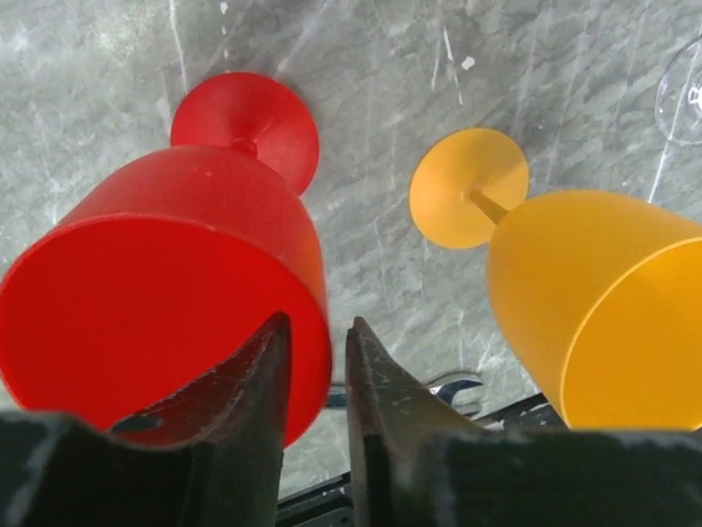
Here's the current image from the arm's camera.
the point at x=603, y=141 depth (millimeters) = 325
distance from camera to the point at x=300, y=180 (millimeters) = 284
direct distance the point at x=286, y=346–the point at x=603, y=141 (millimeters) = 279
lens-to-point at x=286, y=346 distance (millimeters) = 122
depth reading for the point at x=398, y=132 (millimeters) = 295
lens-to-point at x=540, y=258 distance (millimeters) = 189
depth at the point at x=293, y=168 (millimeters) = 280
